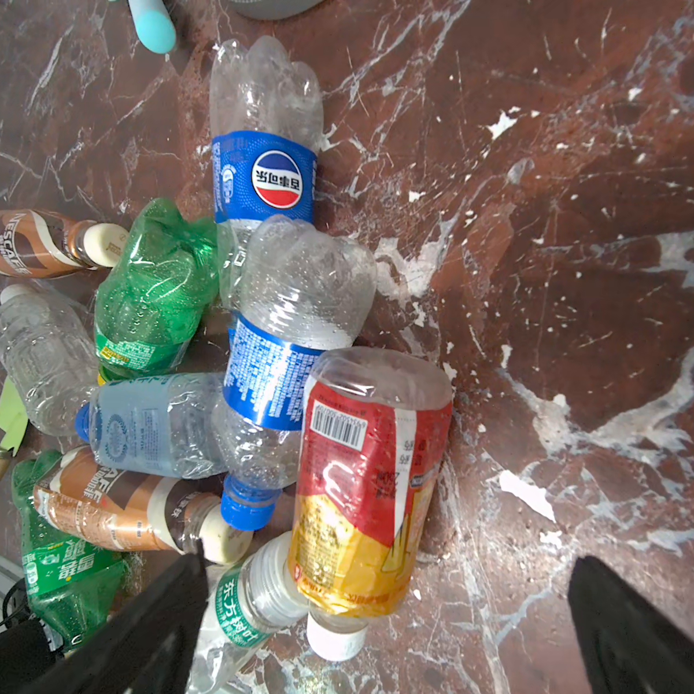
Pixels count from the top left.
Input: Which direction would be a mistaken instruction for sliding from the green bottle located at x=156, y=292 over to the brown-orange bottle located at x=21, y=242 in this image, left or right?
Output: Right.
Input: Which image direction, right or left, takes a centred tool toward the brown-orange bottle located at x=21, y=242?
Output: Left.
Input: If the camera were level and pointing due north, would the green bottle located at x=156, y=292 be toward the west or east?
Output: West.
